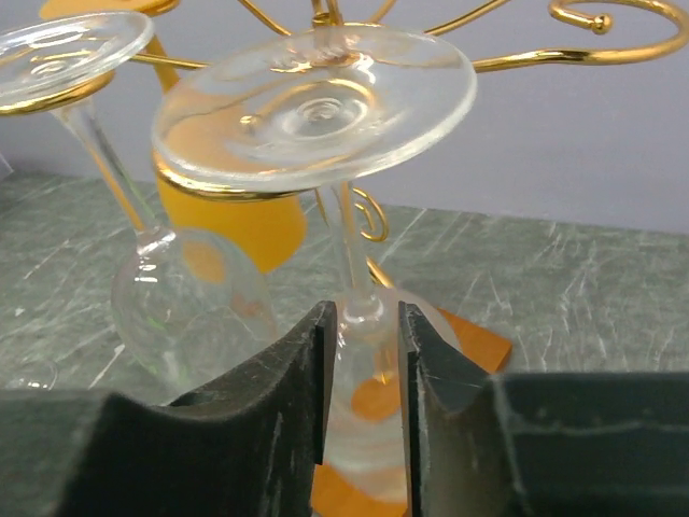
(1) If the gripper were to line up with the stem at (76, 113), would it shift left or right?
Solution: left
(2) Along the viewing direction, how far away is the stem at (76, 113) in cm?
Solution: 14.9
